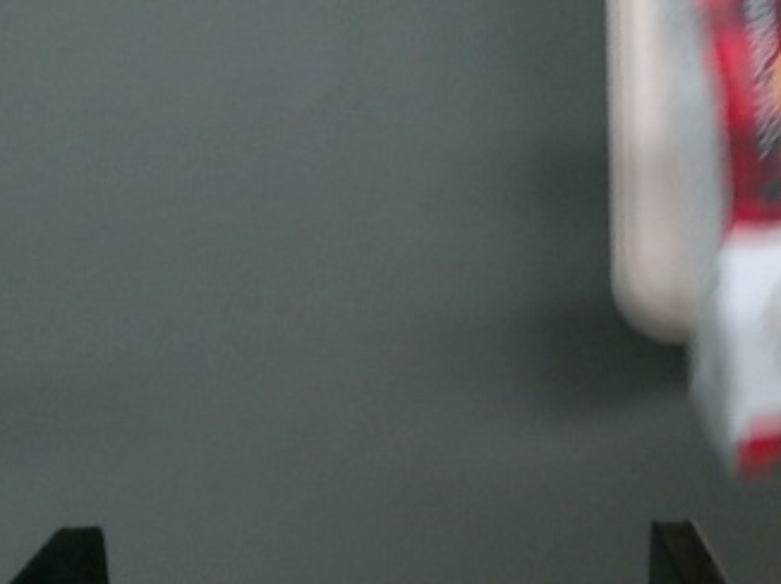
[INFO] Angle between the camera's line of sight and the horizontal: 73°
